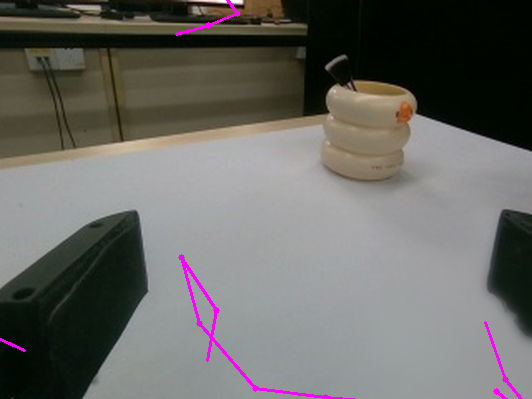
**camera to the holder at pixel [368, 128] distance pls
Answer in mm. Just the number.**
393

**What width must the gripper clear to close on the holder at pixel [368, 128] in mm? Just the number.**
97

